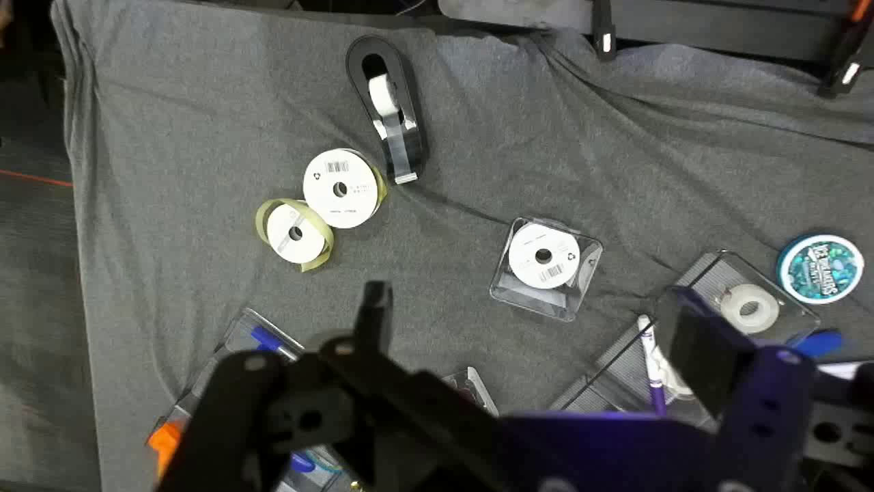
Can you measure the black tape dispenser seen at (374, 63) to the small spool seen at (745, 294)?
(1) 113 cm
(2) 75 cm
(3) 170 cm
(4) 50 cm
4
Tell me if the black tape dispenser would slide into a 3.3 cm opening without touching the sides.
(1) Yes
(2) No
2
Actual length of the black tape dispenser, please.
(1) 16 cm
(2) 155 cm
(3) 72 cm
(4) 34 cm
1
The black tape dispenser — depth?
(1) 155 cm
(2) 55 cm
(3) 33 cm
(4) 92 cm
2
